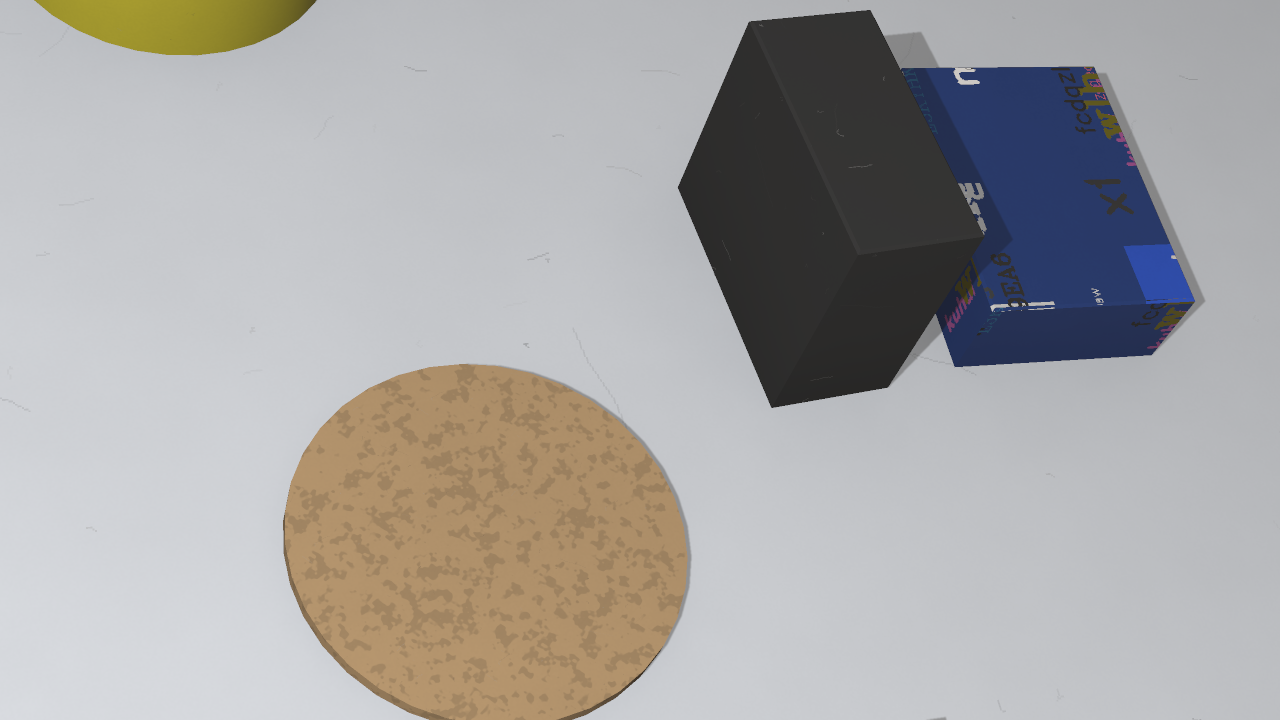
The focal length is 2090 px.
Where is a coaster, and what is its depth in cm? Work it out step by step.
Pixel: (484, 546)
Endpoints: (283, 542), (685, 542)
Apparent size = 685 − 283 = 402 px
Actual size ≈ 10.4 cm
Distance from the camera = focal length × actual size / apparent size = 2090 × 10.4 / 402 = 54.1 cm
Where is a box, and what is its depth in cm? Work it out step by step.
Pixel: (1049, 220)
Endpoints: (1031, 67), (1072, 359)
Apparent size = √((1072 − 1031)² + (359 − 67)²) = 295 px
Actual size ≈ 9.3 cm
Distance from the camera = focal length × actual size / apparent size = 2090 × 9.3 / 295 = 65.9 cm
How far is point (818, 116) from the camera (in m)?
0.55
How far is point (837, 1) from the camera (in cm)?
68.1
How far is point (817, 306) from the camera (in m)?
0.55
